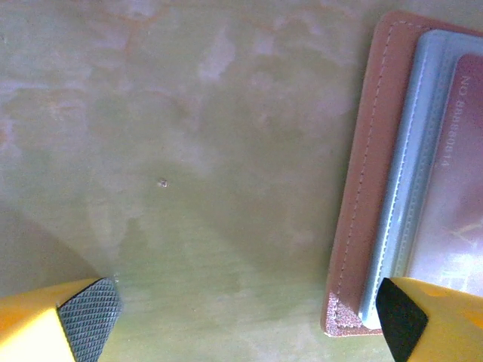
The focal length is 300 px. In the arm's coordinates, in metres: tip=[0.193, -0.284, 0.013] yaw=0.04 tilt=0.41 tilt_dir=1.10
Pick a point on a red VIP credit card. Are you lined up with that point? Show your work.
Red VIP credit card: pixel (447, 256)
Spot straight below the gripper: (243, 270)
Gap right in the image ~ 0.067 m
Gap up in the image ~ 0.004 m
Image right, in the arm's axes = (cos(yaw), sin(yaw)) = (cos(0.04), sin(0.04)) = (0.999, 0.040)
Image up, in the arm's axes = (-sin(yaw), cos(yaw)) = (-0.040, 0.999)
Move = gap right * image right + gap up * image up = 0.067 * (0.999, 0.040) + 0.004 * (-0.040, 0.999) = (0.067, 0.007) m
New position = tip + move = (0.193, -0.284) + (0.067, 0.007) = (0.260, -0.277) m
Length of the move = sqrt(0.067**2 + 0.007**2) = 0.067 m
Lined up (within 0.02 m)? 0.067 >= 0.02, so no
